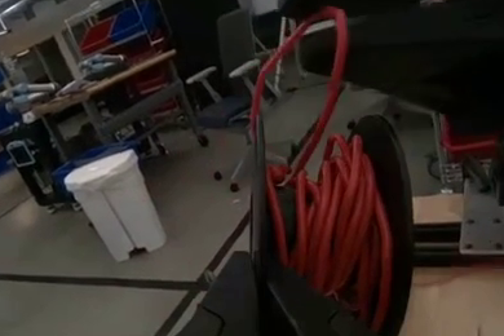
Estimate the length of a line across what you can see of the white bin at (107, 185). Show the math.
True size: about 38.1 cm
Edge pixels: (90, 218), (149, 196)
Size in pixels = sqrt((149 - 90)^2 + (218 - 196)^2) = 63 px
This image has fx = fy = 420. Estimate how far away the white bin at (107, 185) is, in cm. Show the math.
Distance from the camera = focal length * true size / size in pixels = 420 * 38.1 / 63 = 254.0 cm
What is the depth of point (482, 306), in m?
0.456
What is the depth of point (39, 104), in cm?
347.9
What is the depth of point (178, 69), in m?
3.915
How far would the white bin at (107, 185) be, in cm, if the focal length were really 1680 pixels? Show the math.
Distance from the camera = focal length * true size / size in pixels = 1680 * 38.1 / 63 = 1016.0 cm
